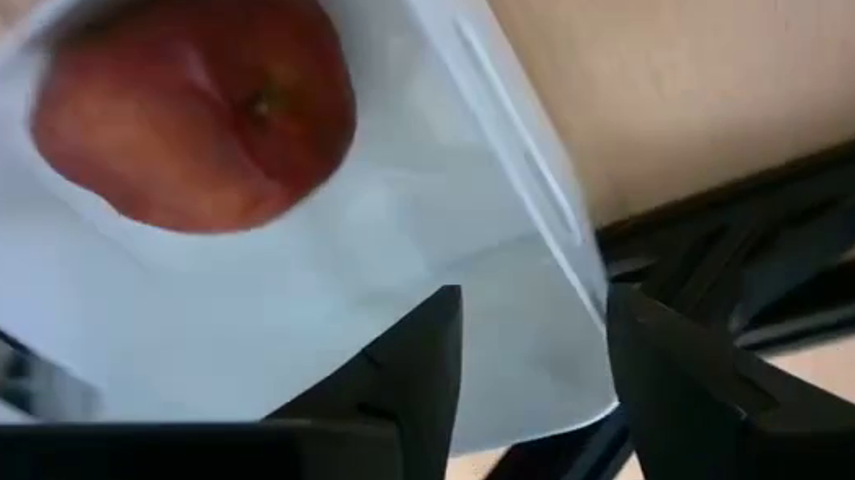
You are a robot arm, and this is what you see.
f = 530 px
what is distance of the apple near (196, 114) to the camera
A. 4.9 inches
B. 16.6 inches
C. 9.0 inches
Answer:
A
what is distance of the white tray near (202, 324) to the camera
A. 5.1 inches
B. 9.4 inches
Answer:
B
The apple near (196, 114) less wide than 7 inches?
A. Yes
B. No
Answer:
A
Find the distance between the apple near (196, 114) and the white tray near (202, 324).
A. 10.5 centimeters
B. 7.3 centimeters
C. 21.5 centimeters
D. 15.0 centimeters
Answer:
D
